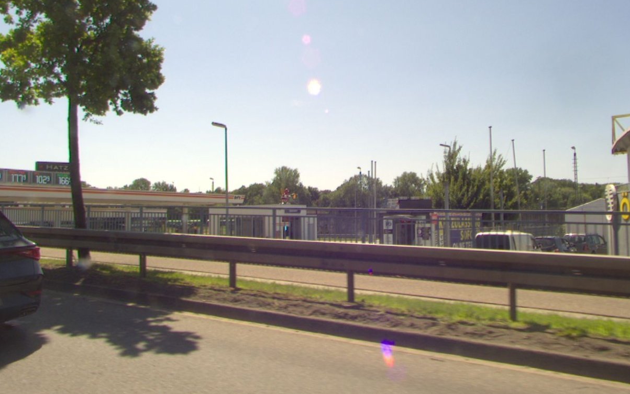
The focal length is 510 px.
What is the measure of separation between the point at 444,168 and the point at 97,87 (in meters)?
23.0

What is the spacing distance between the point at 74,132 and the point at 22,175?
33.9 m

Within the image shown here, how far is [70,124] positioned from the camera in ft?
32.6

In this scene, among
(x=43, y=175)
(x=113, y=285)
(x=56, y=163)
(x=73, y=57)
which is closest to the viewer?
(x=113, y=285)

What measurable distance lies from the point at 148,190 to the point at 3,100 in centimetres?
3773

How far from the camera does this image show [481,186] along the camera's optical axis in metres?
27.9

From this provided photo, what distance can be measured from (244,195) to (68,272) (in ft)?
157

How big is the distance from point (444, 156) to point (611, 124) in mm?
9128

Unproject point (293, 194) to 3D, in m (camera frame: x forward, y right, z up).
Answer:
(62.16, -2.54, 0.35)

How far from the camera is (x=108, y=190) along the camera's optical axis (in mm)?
44146

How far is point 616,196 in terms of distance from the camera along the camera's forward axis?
19739 millimetres

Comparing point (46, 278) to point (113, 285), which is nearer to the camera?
point (46, 278)

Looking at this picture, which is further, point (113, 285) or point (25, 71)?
point (25, 71)

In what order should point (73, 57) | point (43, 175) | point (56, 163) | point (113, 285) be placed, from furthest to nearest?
1. point (56, 163)
2. point (43, 175)
3. point (73, 57)
4. point (113, 285)

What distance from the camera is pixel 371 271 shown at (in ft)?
19.2

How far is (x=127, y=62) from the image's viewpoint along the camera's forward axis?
31.2ft

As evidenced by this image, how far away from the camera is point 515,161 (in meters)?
28.1

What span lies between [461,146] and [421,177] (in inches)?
119

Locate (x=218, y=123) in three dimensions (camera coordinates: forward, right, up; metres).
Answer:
(24.64, -4.54, 3.35)

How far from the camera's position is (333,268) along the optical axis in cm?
617

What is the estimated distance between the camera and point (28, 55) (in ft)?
30.9

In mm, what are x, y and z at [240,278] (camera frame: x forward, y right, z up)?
(8555, -1217, -1295)
